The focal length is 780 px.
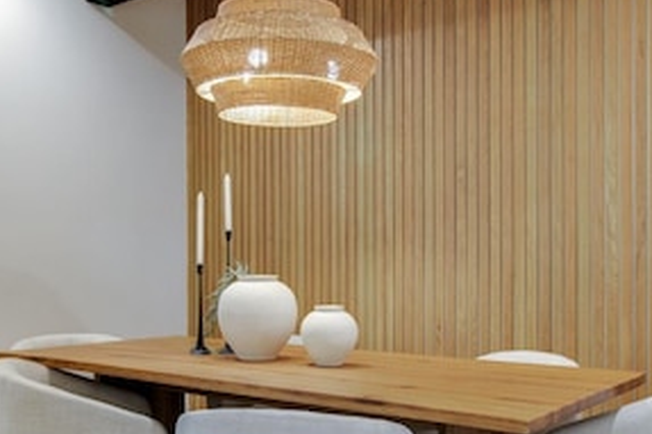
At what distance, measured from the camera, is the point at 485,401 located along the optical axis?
1750 mm

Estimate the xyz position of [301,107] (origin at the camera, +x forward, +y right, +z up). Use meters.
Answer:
(2.48, -0.08, 0.34)

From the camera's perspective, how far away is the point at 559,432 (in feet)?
7.61

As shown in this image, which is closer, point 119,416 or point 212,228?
point 119,416

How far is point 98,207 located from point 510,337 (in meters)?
2.37

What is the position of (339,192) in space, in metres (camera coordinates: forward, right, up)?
(4.32, 0.07, 0.13)

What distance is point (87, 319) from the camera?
171 inches

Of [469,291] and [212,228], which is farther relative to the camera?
[212,228]

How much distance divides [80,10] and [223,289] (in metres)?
2.55

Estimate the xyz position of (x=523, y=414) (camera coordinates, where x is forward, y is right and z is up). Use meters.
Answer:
(1.60, 0.40, -0.41)

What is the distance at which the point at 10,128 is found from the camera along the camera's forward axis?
13.1 feet

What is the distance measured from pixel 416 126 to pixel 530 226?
0.80m

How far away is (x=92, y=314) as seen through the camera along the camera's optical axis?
4.35 metres

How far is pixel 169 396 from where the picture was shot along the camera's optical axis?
8.84 ft

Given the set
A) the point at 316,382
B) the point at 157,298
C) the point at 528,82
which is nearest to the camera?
the point at 316,382

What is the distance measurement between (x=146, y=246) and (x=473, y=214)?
2.01 metres

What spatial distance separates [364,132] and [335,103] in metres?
1.72

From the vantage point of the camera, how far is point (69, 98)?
170 inches

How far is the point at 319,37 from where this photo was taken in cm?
232

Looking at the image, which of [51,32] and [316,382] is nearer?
[316,382]

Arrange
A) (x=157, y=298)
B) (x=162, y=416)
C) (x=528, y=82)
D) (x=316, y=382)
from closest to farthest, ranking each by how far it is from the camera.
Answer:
(x=316, y=382)
(x=162, y=416)
(x=528, y=82)
(x=157, y=298)

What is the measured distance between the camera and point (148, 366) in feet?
7.48

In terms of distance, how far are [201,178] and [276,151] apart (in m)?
0.64
